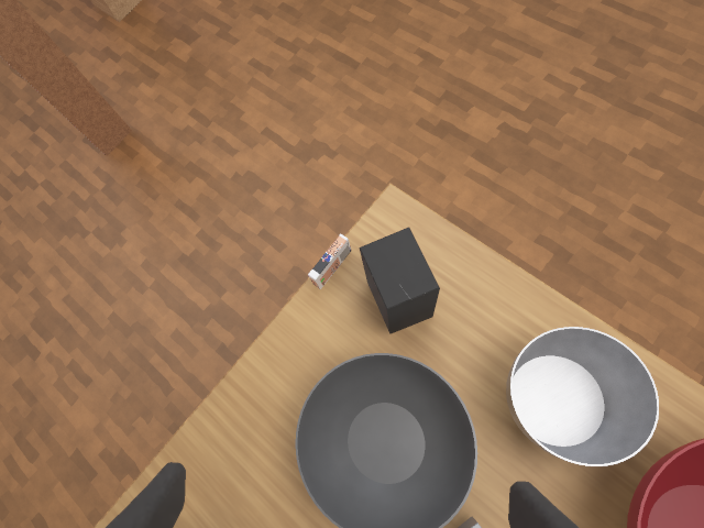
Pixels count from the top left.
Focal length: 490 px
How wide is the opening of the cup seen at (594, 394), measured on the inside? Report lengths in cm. 9.4
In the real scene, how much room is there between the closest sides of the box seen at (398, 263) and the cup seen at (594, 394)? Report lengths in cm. 7.2
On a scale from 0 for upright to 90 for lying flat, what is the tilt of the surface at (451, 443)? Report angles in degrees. 41
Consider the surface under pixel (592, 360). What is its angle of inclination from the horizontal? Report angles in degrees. 78
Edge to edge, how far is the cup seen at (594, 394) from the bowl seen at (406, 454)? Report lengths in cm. 3.1
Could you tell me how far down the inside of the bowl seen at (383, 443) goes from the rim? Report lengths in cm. 5.9
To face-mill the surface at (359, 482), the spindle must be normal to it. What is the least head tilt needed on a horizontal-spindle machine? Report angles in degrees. 55
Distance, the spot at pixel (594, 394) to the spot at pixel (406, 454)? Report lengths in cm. 16.3
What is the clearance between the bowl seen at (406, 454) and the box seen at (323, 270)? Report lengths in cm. 8.6
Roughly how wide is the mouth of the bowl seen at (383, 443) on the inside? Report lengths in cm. 13.2
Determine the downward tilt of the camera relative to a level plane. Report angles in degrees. 70
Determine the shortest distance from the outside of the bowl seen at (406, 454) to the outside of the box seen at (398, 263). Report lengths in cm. 2.7
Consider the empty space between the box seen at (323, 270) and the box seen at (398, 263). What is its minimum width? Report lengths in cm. 3.3
